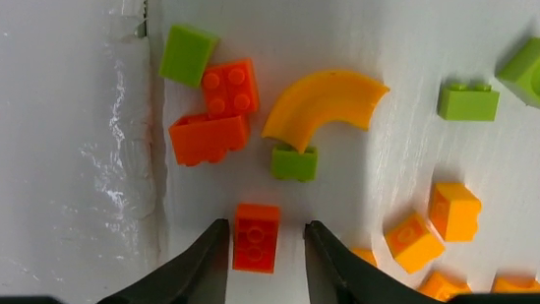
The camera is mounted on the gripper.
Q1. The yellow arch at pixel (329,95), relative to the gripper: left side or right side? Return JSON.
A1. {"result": "right"}

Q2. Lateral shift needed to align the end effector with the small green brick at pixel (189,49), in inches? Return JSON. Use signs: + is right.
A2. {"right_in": -0.9}

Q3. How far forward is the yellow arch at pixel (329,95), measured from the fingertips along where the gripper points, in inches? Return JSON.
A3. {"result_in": 0.8}

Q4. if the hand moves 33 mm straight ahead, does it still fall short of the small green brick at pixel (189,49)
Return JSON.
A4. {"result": false}

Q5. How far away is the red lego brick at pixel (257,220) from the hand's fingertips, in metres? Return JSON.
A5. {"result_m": 0.011}

